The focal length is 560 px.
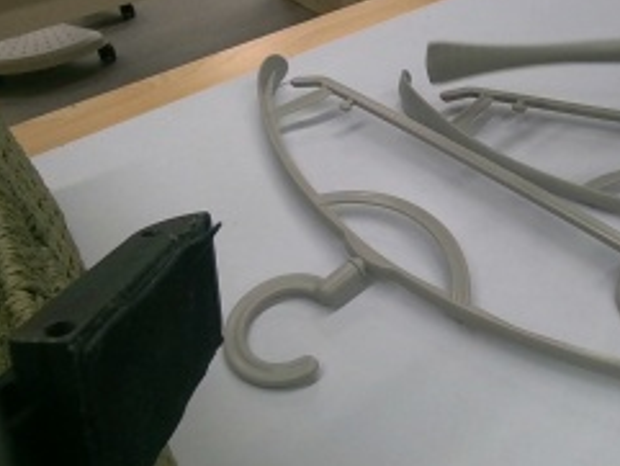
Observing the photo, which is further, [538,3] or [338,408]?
[538,3]

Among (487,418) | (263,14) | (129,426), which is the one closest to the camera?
(129,426)

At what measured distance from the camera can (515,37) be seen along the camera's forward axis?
48.1 cm

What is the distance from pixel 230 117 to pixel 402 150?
142 millimetres

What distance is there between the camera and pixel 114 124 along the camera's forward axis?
1.607ft

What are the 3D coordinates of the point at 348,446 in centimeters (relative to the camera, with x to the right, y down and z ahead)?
(1.8, 9.1, 24.4)

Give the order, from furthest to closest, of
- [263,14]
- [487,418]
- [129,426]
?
[263,14], [487,418], [129,426]

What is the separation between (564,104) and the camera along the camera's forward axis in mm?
379

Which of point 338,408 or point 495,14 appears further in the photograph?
point 495,14

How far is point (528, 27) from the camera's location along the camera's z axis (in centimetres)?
49.1

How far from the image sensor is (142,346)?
7.7 cm

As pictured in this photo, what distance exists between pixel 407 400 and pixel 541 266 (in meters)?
0.11

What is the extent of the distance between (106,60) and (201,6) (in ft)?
1.52

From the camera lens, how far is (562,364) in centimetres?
25.1

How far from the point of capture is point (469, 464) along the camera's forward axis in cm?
22.9

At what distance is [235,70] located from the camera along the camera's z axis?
529 millimetres

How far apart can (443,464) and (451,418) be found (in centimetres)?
2.1

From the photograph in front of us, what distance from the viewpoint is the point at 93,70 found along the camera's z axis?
185.3 centimetres

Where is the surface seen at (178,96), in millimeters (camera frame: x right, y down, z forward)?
(-112, -120, 507)

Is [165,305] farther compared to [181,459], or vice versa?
[181,459]

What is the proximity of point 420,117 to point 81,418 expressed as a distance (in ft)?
1.18

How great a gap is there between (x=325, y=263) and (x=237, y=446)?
0.11 m

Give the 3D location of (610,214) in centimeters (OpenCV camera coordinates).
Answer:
(18.0, -1.0, 31.1)
